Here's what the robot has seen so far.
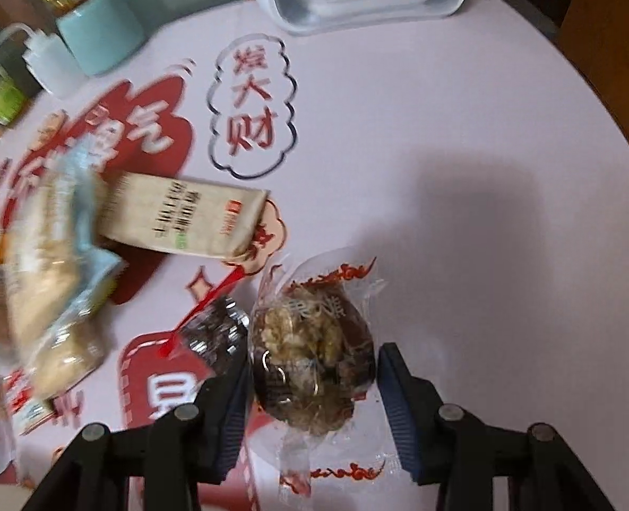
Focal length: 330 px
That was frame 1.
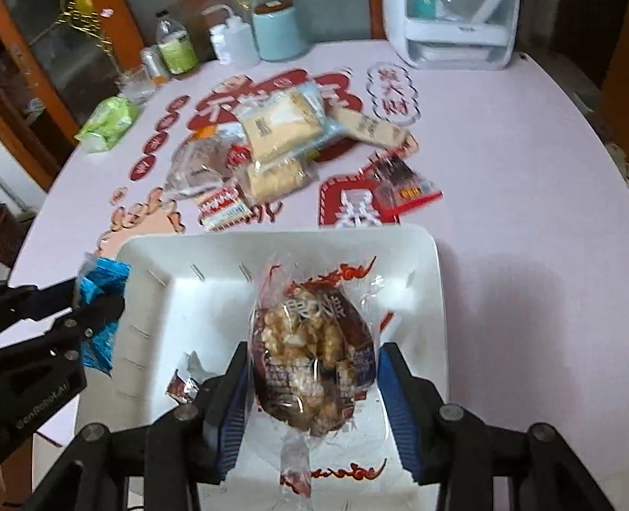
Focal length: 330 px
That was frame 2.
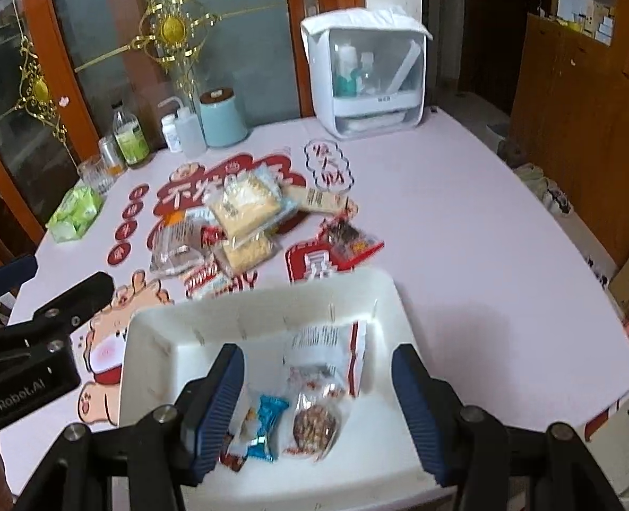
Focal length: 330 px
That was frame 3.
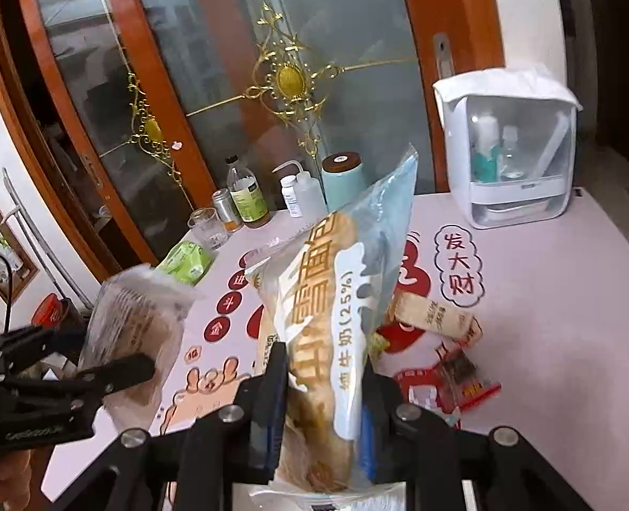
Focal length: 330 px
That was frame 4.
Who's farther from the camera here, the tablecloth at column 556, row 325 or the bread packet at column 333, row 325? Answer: tablecloth
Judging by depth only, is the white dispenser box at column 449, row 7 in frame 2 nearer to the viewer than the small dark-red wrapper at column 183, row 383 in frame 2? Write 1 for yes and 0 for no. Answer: 0
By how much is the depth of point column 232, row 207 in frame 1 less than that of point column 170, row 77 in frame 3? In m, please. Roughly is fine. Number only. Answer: 0.48
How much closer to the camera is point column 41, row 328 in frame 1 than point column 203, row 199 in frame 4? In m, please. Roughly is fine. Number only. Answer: 0.73
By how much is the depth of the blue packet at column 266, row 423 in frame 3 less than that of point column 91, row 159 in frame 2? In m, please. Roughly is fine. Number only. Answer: 0.26
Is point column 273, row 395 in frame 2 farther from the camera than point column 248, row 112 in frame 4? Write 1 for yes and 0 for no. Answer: 0
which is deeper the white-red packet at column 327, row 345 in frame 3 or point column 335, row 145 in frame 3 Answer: point column 335, row 145 in frame 3
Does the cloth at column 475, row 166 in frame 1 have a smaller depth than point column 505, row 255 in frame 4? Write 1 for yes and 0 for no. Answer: 1
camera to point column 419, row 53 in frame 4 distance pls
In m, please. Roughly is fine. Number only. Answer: 0.56
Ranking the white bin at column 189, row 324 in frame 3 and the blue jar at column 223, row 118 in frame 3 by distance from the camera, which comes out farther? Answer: blue jar
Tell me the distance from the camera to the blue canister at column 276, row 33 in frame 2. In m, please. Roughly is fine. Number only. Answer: 0.56
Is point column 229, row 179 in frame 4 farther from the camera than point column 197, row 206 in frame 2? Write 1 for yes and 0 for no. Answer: 1
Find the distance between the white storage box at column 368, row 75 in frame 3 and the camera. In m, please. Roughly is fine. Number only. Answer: 0.63
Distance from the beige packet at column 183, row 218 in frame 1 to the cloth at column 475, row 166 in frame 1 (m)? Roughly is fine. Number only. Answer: 0.22
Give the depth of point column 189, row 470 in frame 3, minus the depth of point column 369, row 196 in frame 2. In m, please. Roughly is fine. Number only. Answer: -0.32
